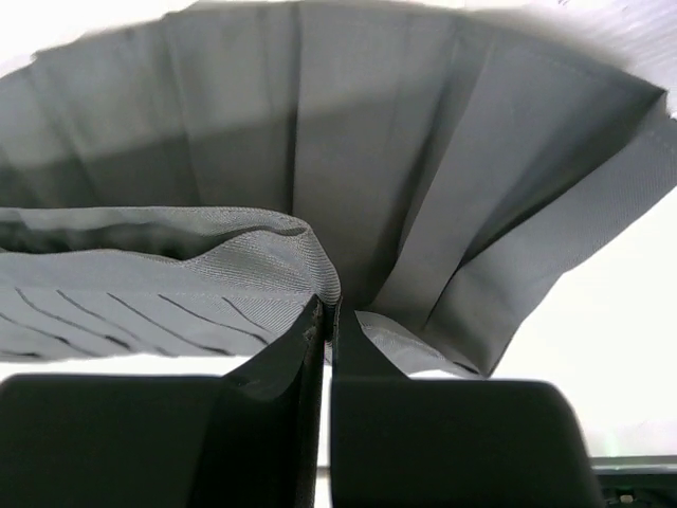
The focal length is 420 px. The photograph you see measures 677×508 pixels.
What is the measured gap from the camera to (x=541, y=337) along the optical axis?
27.4 centimetres

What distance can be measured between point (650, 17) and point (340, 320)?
0.594 ft

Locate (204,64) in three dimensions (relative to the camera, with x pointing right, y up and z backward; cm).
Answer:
(-7.7, 10.0, -22.0)

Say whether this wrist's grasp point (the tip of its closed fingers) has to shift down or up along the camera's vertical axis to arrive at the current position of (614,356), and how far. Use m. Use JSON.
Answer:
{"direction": "down", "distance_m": 0.049}

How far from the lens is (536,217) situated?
0.715ft

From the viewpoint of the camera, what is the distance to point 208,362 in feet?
1.06

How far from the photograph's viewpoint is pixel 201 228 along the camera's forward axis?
0.575ft

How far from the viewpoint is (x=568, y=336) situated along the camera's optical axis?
268 millimetres

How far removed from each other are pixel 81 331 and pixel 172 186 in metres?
0.14

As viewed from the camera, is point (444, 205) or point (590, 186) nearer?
point (590, 186)

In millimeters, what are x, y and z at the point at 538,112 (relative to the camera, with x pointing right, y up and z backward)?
(91, 66, -197)

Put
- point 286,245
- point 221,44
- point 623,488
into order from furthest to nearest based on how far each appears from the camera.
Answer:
point 623,488
point 221,44
point 286,245

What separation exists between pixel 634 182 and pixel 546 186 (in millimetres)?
38

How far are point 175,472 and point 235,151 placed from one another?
232 mm

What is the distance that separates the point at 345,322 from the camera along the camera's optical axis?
116mm

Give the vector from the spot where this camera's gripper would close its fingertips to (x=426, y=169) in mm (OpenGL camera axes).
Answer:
(48, 63, -75)

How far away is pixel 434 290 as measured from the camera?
0.26 metres

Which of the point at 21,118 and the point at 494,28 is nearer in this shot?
the point at 494,28

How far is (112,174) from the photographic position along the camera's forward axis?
26.3cm

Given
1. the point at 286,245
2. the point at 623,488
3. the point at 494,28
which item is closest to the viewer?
the point at 286,245

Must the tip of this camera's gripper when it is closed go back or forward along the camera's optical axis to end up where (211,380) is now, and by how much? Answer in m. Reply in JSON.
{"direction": "back", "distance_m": 0.115}

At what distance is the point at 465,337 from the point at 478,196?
90 mm

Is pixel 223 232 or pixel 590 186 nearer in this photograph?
pixel 223 232

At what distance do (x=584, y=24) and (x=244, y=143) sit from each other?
17.7 centimetres

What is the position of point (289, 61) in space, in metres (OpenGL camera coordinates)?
(-0.030, 0.097, -0.212)

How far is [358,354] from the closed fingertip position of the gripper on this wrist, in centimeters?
5.8

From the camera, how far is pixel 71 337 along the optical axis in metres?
0.31
